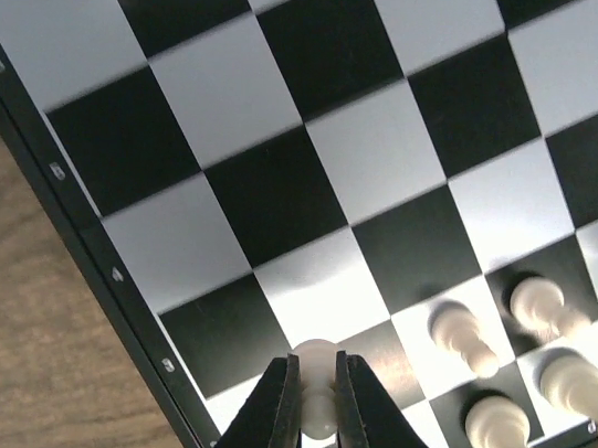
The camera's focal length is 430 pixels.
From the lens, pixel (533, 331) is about 13.5 cm away.
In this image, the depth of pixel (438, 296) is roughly 13.2 cm.
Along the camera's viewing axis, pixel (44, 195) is 12.4 cm out.
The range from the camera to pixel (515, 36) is 12.0 cm.
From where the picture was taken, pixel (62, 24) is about 11.6 cm away.
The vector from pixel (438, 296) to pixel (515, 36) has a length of 7.9 cm.
